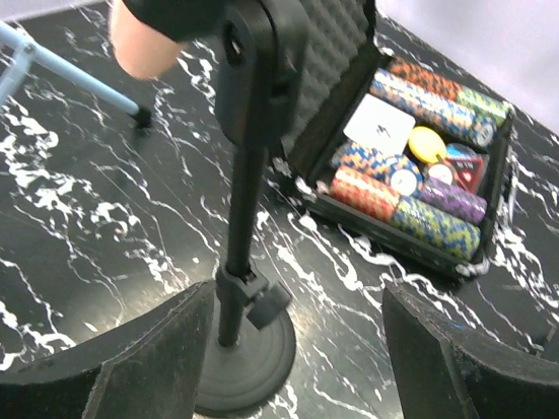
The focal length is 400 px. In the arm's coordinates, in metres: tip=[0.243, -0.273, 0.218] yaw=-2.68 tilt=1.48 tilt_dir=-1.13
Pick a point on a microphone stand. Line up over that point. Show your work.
Microphone stand: at (250, 355)
Spot straight below the gripper: (248, 406)
Offset right in the picture ≈ -0.002 m
Offset up in the picture ≈ 0.038 m
Picture right, in the arm's axes = (cos(yaw), sin(yaw)) = (cos(-2.68), sin(-2.68)) = (-0.895, -0.445)
Picture up, in the arm's axes = (-sin(yaw), cos(yaw)) = (0.445, -0.895)
Move = offset right × picture right + offset up × picture up = -0.002 × (-0.895, -0.445) + 0.038 × (0.445, -0.895) = (0.019, -0.033) m
Goal = tip + move = (0.243, -0.273) + (0.019, -0.033) = (0.262, -0.306) m
Length of the move = √(0.019² + (-0.033)²) = 0.038 m
Lined up already (within 0.02 m)? 0.038 ≥ 0.02, so no
